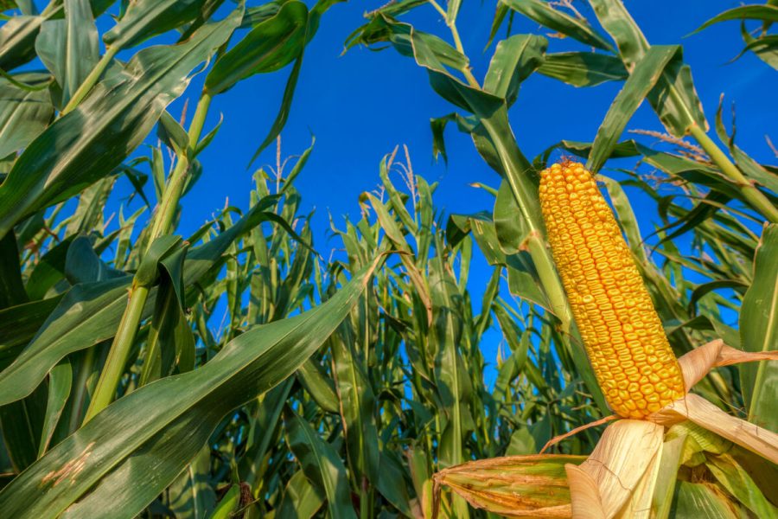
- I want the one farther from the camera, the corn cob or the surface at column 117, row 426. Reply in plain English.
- The corn cob, I'd say.
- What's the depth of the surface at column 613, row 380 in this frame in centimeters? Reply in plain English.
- That's 36.3 centimetres.
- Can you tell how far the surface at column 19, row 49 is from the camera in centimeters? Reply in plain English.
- Maybe 48.9 centimetres.
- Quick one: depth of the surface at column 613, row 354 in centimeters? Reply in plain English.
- It's about 36.7 centimetres away.
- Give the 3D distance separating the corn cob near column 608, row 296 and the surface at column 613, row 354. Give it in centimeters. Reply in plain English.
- It's about 3.9 centimetres.
